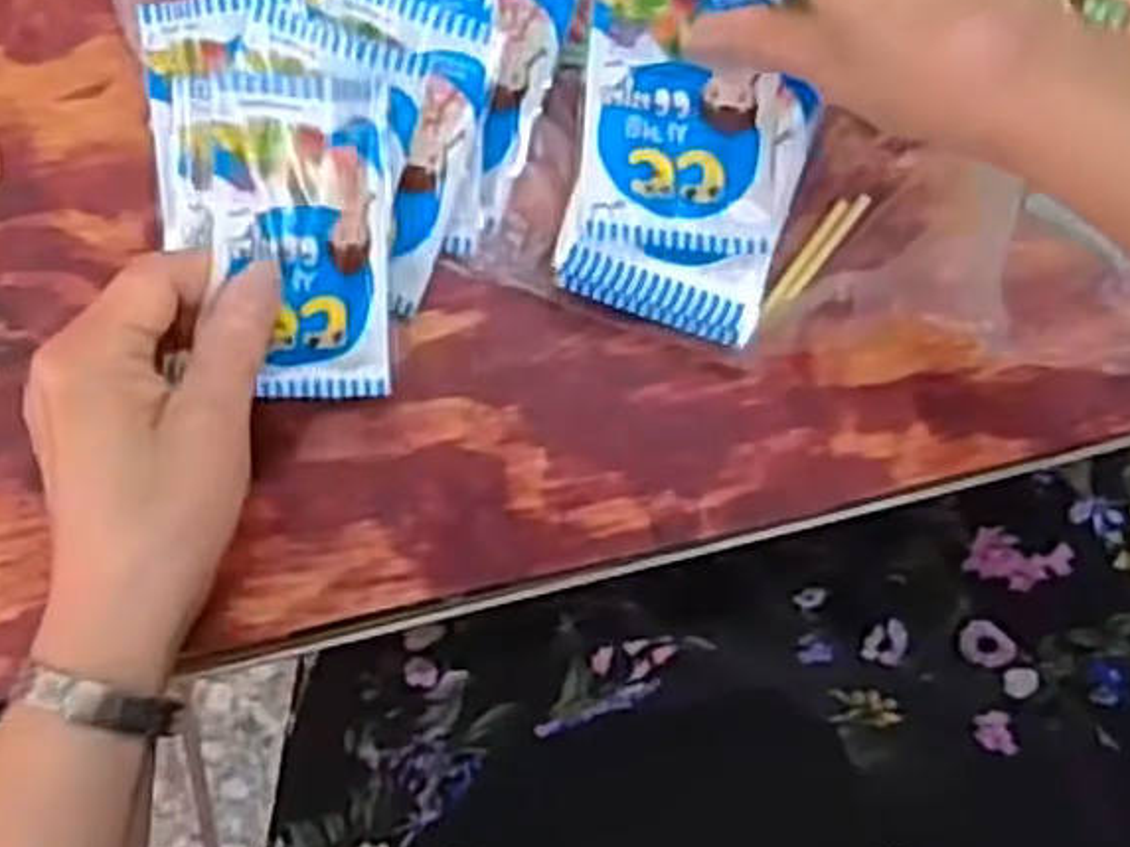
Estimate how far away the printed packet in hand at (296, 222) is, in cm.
43.7
